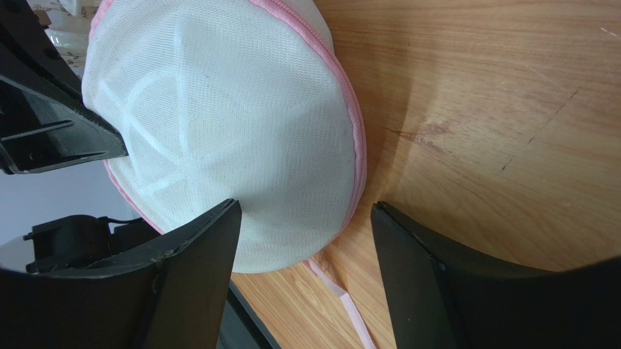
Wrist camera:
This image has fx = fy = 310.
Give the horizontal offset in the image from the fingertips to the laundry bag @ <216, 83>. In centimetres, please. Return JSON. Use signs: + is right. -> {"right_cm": -3.8}
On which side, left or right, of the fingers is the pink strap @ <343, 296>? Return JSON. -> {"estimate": "right"}
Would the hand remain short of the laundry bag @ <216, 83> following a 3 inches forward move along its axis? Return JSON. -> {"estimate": false}
